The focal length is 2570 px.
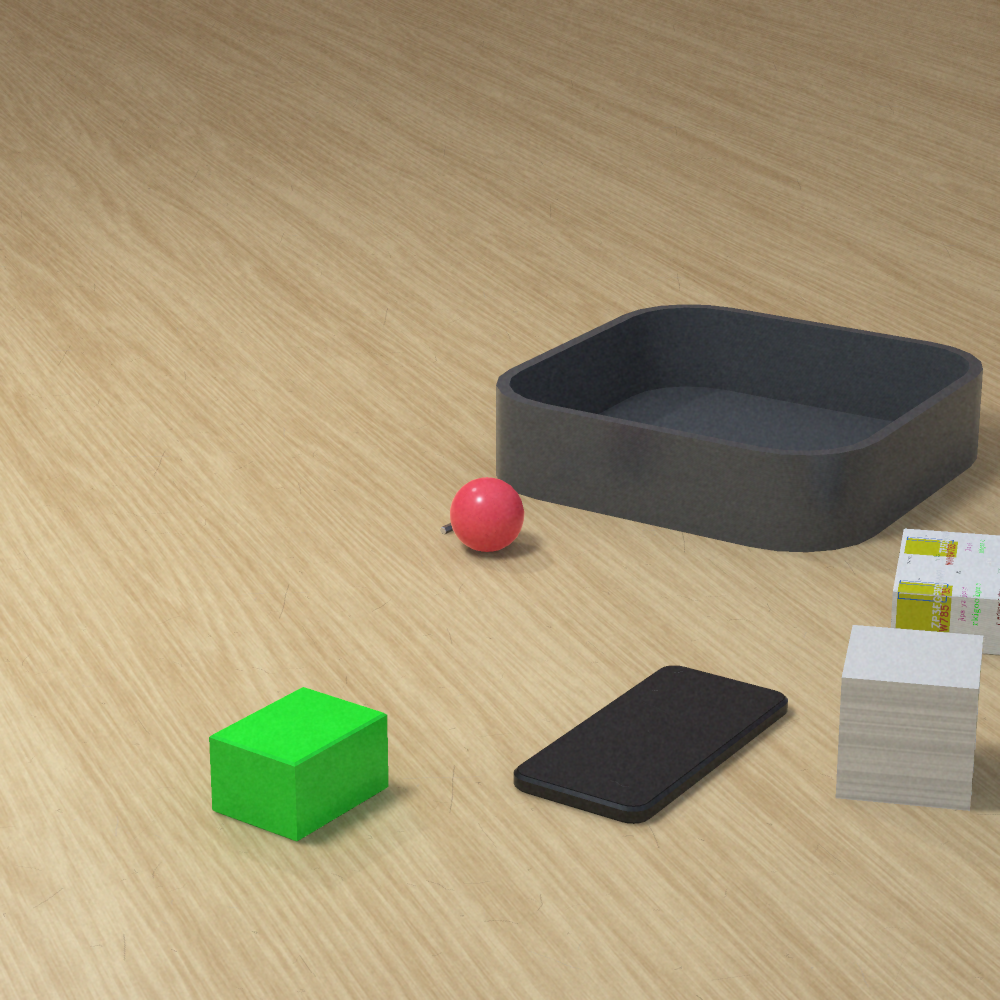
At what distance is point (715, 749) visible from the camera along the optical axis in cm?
113.5

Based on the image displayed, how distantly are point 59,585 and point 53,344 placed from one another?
429mm

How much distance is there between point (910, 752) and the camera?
1.095 m

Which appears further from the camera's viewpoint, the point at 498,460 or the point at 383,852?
the point at 498,460

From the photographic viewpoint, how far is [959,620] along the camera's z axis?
1.247 m

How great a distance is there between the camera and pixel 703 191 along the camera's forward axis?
213.0 centimetres

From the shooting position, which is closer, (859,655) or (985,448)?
(859,655)

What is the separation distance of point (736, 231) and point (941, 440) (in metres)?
0.584

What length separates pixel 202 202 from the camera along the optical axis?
2096mm

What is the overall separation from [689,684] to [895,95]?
4.625 ft

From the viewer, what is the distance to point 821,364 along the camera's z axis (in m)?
1.585

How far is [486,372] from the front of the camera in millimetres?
1672

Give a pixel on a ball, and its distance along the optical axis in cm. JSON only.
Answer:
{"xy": [487, 514], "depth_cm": 135.4}

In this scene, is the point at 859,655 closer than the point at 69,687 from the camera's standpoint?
Yes

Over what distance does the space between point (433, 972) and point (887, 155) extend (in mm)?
1413

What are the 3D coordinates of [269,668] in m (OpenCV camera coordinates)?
(-0.111, 0.081, 1.237)

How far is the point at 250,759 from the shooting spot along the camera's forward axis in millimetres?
1074

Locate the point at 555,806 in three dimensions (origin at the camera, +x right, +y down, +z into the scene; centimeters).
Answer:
(2.4, 13.1, 110.3)
